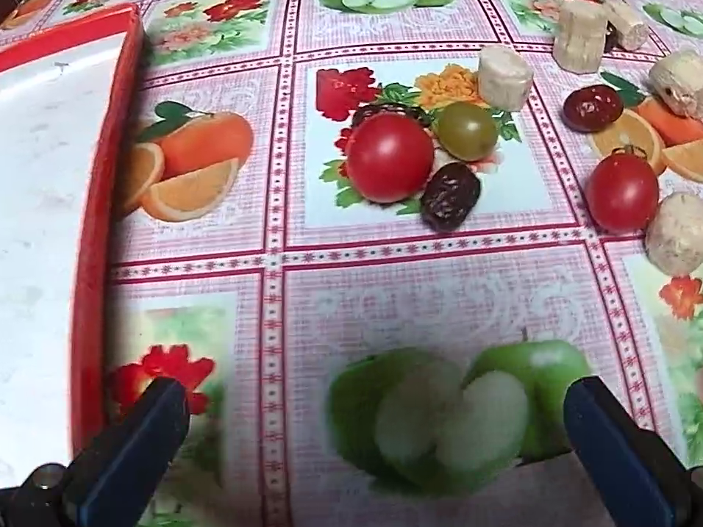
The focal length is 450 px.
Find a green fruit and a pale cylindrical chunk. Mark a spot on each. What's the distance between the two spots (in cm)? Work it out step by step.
Green fruit: at (464, 128), depth ≈ 16.9 cm
Pale cylindrical chunk: at (505, 76), depth ≈ 18.0 cm
Gap in the image plane ≈ 3.6 cm
Depth gap = 18.0 - 16.9 = 1.1 cm
Distance = √(gap in the image plane² + depth gap²) = √(3.6² + 1.1²) = 3.8 cm
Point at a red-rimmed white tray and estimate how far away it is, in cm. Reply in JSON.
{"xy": [11, 192], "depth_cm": 17.9}
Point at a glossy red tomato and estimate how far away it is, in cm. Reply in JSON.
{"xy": [623, 185], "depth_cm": 14.5}
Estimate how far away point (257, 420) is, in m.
0.130
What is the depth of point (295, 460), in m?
0.124
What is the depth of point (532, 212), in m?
0.169
